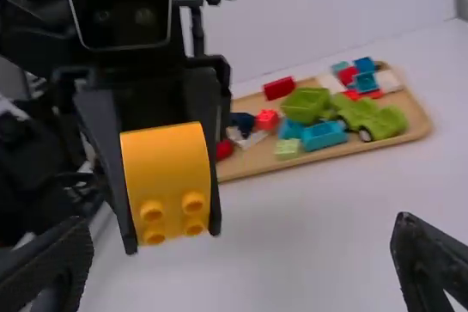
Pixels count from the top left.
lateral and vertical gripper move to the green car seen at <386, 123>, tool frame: 19.9cm to the right and 14.2cm down
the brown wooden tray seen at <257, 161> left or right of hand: right
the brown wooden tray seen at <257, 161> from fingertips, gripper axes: 2.7cm to the right, 22.5cm down and 36.3cm forward
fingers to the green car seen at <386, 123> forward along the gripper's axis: 33.2cm
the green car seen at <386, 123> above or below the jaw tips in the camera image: above
